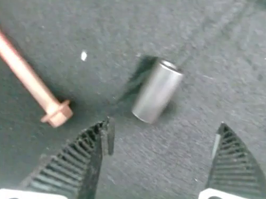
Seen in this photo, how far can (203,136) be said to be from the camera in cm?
16.5

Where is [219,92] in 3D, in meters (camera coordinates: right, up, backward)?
(0.054, 0.005, -0.151)

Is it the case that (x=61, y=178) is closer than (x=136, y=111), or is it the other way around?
(x=61, y=178)

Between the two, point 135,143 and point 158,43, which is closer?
point 158,43

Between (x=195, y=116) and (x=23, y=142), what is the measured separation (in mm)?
135

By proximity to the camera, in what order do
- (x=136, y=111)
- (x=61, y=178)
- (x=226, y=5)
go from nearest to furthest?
(x=61, y=178) < (x=226, y=5) < (x=136, y=111)

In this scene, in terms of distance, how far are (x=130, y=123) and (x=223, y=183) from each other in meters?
0.089

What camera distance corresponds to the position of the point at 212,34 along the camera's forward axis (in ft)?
0.449

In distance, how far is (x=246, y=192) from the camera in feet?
0.275

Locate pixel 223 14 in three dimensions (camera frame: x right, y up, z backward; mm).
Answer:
(50, 47, -132)

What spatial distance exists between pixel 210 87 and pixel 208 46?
0.026m

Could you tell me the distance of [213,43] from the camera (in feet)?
0.456

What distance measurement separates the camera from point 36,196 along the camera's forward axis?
75 mm

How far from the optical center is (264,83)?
145 mm

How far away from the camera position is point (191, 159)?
0.174 m

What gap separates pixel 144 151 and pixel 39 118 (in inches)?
3.26

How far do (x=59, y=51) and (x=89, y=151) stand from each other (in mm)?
80

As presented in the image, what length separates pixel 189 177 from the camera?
181 mm

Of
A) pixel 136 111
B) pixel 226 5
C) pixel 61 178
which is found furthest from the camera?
pixel 136 111

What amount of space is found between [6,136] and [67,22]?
109mm

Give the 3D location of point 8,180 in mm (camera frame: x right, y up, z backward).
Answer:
(-110, -72, -212)

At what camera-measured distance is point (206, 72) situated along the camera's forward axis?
147 millimetres

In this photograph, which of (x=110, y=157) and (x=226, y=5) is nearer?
(x=226, y=5)
